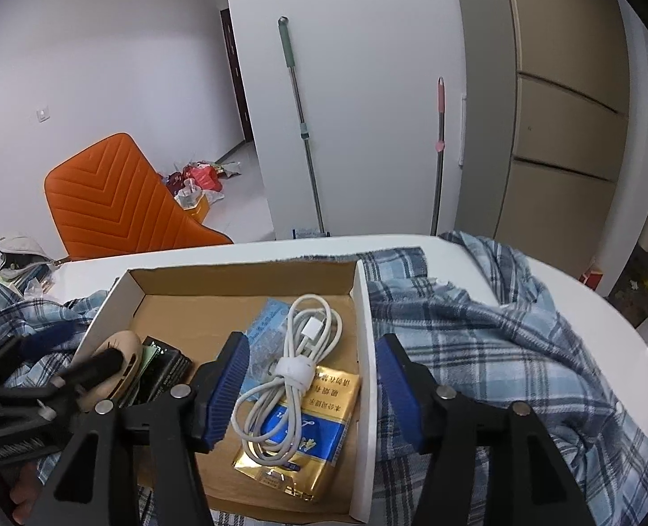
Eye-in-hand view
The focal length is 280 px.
### Does the camera see the blue plaid cloth at x=490, y=335 at a greater distance than the gold-and-blue pack at x=307, y=434?
A: No
B: Yes
B

### Work out whether point x=226, y=383 or the blue packet at x=267, y=331 is the more distant one.
A: the blue packet at x=267, y=331
B: point x=226, y=383
A

### How far is the orange chair at x=119, y=201 beyond the open cardboard box at x=367, y=371 as seen from the camera?
A: 0.27 metres
B: 0.52 metres
B

### distance camera point x=509, y=140
A: 0.61 metres
B: 0.32 metres
A

### Need depth of point x=518, y=278 from the camera.
A: 0.15 metres
B: 0.22 metres
C: 0.10 metres
B

### How far away from the viewer does point x=302, y=501 sit?
A: 0.24 metres
B: 0.17 metres
C: 0.34 metres
D: 0.12 metres
D

